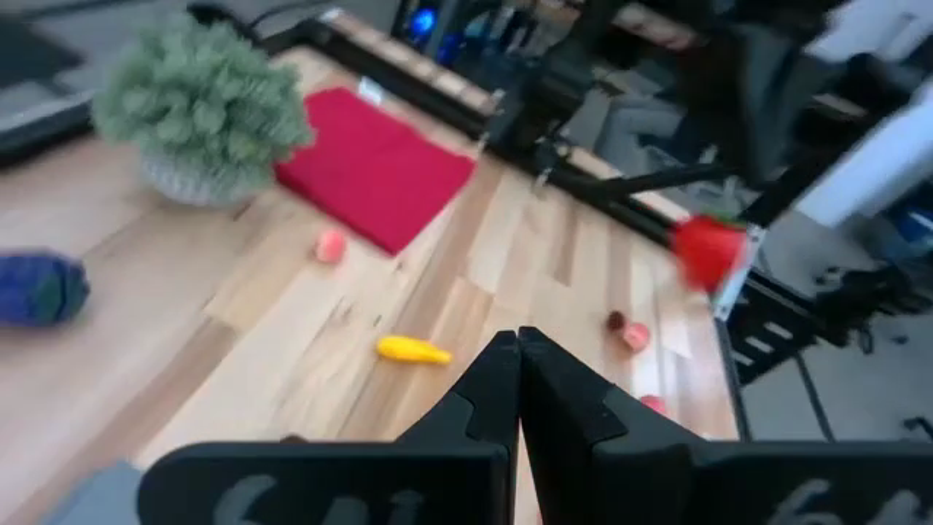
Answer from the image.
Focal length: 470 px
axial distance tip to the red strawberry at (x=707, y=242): 14.1 centimeters
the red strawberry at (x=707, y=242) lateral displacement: 11.4 centimeters right
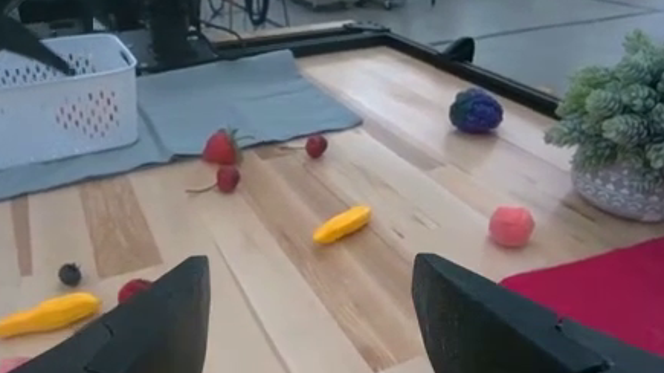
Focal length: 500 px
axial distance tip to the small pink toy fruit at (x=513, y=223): 24.5 centimeters
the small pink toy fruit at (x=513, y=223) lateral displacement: 17.7 centimeters right
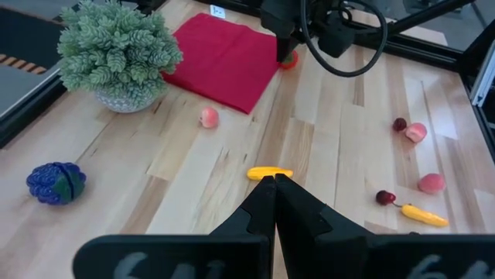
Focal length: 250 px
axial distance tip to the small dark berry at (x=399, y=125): 32.7 centimeters
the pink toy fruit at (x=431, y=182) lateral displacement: 25.8 centimeters right
